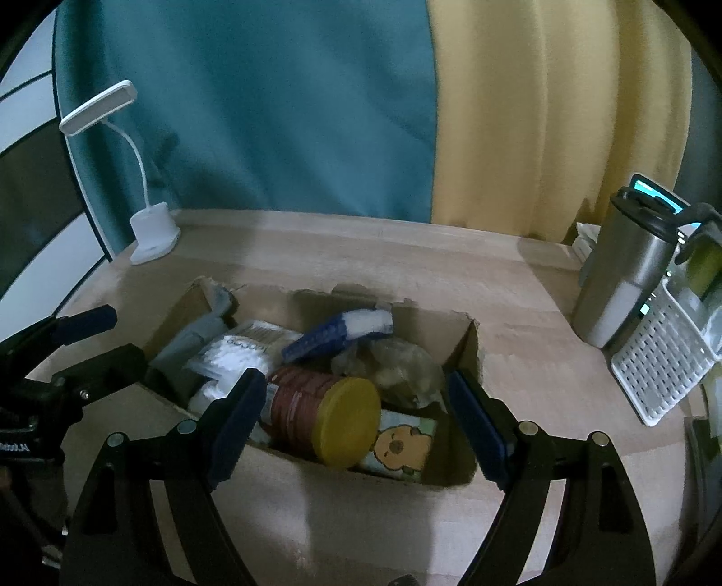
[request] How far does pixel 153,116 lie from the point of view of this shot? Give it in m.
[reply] The distance between the lens and pixel 153,116 is 0.342 m.
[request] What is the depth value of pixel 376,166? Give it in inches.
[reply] Seen from the camera, pixel 376,166 lies at a depth of 15.1 in.
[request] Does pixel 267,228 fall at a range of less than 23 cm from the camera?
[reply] No.
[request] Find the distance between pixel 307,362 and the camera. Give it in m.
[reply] The camera is separated from pixel 307,362 by 0.188 m.
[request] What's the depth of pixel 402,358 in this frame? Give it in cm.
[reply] Looking through the camera, pixel 402,358 is about 17.6 cm away.
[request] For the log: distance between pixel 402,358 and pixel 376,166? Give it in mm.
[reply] distance from pixel 402,358 to pixel 376,166 is roughly 312 mm
